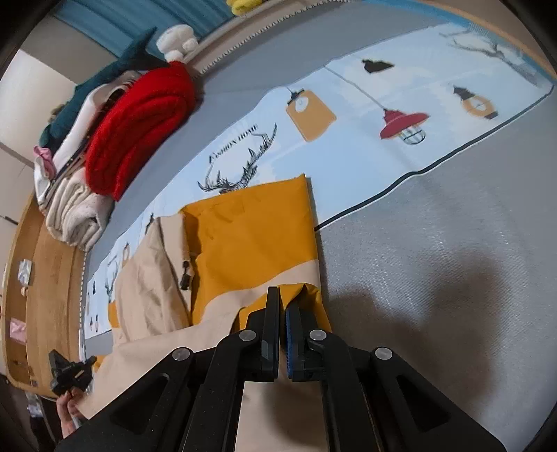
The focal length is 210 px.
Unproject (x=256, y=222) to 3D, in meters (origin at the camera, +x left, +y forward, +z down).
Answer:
(0.027, 0.256, -0.017)

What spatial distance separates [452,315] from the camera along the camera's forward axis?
13.1cm

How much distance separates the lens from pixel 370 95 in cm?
25.1

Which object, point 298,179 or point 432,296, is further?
point 298,179

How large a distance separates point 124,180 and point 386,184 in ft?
2.958

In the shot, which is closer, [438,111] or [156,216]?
[438,111]

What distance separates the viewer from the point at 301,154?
0.280 metres

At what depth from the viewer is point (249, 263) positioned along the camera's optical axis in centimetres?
23.7

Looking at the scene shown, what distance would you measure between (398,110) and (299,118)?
0.516 feet

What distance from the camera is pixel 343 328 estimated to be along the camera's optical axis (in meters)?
0.182

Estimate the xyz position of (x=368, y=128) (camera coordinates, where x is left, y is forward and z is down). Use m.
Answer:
(-0.117, 0.236, -0.141)

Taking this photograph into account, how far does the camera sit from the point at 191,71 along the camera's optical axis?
80.7 cm

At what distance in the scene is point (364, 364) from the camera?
0.215 feet

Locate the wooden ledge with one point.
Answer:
(45,296)

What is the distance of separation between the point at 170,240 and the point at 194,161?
0.720ft

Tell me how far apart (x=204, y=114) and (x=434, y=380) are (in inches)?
28.81

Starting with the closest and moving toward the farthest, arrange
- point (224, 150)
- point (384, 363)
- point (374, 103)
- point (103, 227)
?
point (384, 363) < point (374, 103) < point (224, 150) < point (103, 227)

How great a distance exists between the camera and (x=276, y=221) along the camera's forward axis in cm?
24.2
